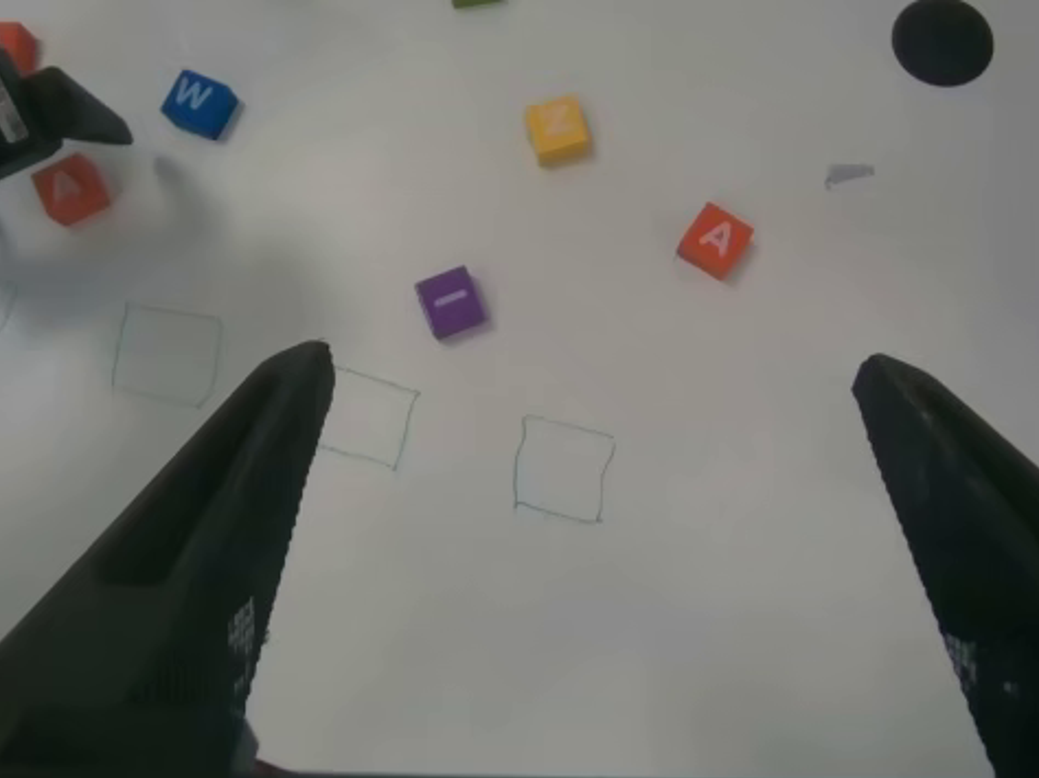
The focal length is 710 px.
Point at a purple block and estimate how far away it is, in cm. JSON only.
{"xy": [448, 294], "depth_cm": 38.0}
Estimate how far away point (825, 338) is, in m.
0.390
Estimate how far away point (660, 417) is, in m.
0.384
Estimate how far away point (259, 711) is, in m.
0.361
